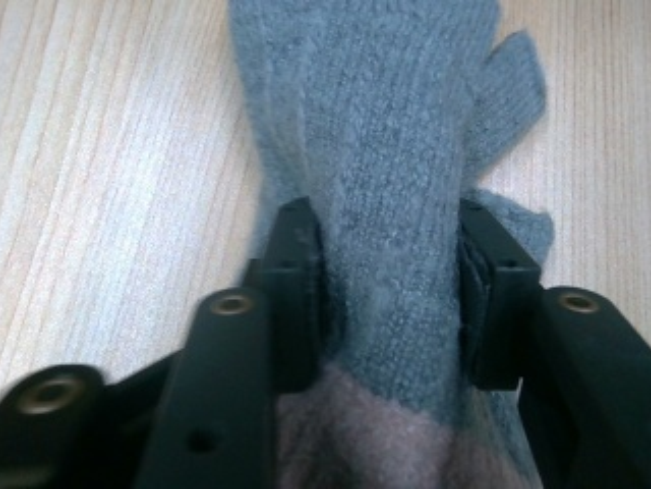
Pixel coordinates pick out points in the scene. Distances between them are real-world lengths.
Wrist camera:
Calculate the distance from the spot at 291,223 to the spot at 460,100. 5 cm.
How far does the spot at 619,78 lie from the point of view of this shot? 13 cm.
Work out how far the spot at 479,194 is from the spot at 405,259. 4 cm.
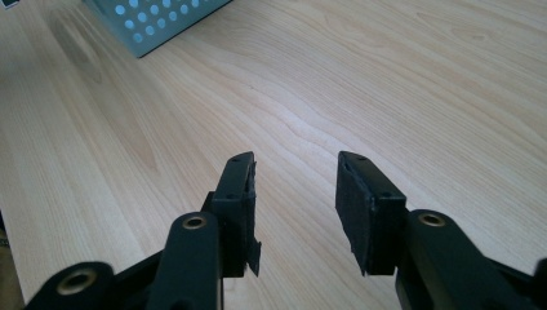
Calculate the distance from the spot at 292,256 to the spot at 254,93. 15 cm.
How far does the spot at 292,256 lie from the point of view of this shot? 18 cm.
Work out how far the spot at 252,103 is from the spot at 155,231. 13 cm.
